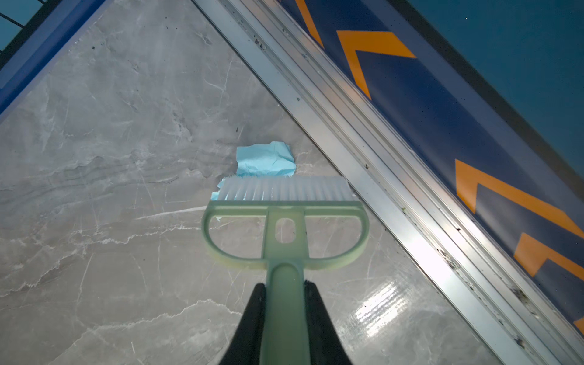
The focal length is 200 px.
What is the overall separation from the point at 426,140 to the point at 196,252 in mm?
261

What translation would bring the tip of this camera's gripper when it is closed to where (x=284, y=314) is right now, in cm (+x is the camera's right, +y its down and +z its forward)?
(0.1, -0.4, -2.1)

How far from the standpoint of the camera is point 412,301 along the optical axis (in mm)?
190

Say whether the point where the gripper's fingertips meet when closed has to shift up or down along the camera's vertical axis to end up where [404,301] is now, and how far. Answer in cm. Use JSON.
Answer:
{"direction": "down", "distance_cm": 5.9}

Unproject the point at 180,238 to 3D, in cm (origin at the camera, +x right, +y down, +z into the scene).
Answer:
(-11.0, 6.1, 21.7)

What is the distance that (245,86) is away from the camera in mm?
215

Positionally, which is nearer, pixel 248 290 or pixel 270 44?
pixel 248 290

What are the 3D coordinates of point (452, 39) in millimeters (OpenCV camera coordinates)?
(102, -78, 124)

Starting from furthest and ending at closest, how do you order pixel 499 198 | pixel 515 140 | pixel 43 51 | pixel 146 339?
pixel 43 51, pixel 146 339, pixel 499 198, pixel 515 140

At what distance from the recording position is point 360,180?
0.20 metres

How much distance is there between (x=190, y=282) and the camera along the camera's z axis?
214 millimetres

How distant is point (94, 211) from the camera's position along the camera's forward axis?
0.23m

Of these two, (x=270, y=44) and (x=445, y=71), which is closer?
(x=445, y=71)

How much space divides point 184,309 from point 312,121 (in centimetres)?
22.8

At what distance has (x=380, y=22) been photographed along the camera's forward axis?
0.523ft

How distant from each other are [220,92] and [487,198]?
0.918ft

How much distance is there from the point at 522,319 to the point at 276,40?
14.58 inches

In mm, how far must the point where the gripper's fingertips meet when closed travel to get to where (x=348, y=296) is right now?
132

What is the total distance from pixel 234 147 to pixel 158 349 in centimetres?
21.4

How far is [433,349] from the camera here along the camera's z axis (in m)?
0.19

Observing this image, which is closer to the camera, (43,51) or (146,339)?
(146,339)

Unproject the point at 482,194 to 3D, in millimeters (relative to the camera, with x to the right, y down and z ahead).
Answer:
(187, 16, 193)

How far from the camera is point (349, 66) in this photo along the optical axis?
0.23m

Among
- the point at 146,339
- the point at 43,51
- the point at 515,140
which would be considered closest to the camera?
the point at 515,140

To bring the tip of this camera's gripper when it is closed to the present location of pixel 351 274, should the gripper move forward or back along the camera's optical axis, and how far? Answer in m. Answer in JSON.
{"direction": "forward", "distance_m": 0.103}

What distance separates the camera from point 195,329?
212 mm

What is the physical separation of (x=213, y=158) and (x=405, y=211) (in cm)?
20.3
